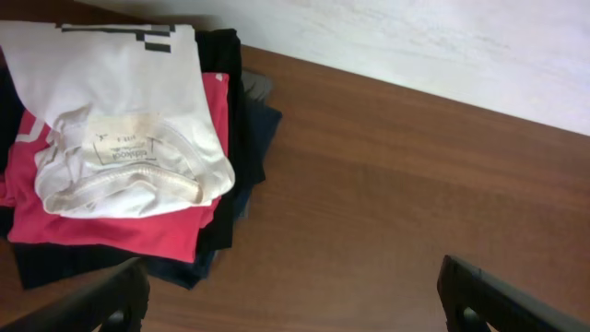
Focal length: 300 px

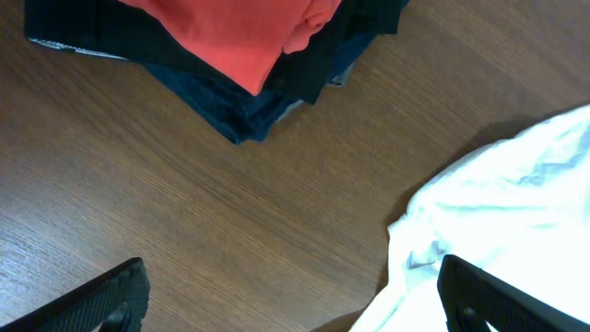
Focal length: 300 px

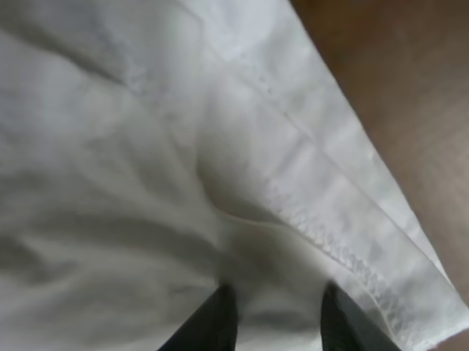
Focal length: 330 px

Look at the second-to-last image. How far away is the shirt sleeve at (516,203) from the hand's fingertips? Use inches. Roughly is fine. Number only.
12
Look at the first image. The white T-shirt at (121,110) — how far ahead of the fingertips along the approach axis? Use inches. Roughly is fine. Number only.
9
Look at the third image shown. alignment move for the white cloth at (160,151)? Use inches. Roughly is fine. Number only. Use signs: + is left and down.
(+1, -2)
